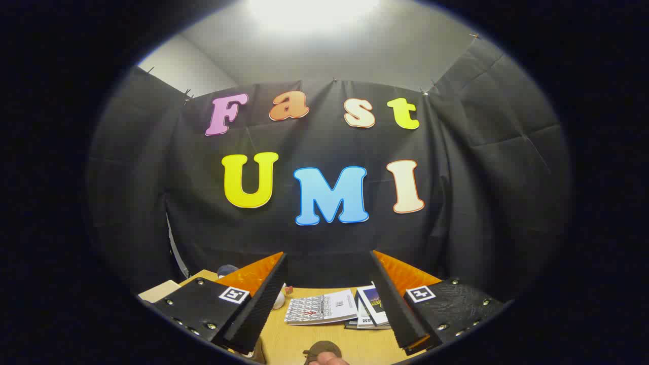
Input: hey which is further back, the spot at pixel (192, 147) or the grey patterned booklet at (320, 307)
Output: the spot at pixel (192, 147)
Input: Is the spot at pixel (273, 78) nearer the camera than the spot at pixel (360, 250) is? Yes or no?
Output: no
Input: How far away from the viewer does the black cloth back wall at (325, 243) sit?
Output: 76.4 cm
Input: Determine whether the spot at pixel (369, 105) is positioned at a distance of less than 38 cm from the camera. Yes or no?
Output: no
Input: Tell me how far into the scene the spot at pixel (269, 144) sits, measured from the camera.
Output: 84.7 cm
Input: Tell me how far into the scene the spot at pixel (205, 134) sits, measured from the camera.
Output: 83.3 cm
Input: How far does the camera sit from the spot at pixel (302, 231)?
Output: 77.2 cm
